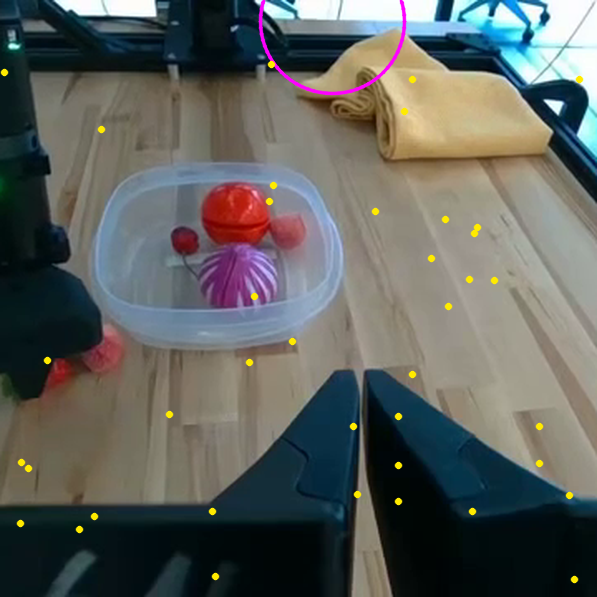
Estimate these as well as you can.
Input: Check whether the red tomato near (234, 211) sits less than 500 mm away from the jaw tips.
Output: Yep
